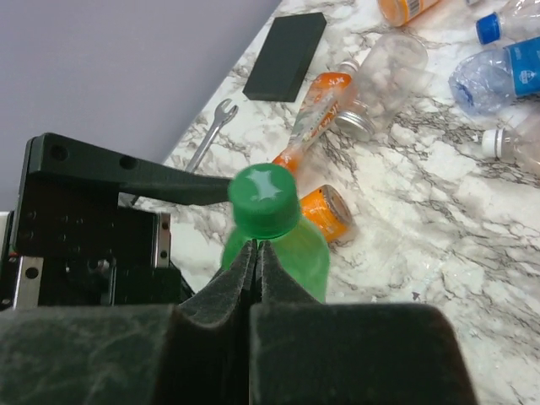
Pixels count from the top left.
Suppose a person claims the blue-capped bottle at pixel (492, 78) is closer to the lens than the green bottle at pixel (267, 214). Is that person right or wrong? wrong
Would it be a mistake to describe the blue-capped bottle at pixel (492, 78) as being to the left of the orange bottle at pixel (325, 96) in this photo? yes
If a finger tracing straight across the picture must touch the blue-capped bottle at pixel (492, 78) before the orange bottle at pixel (325, 96), does it start from the left or right? right
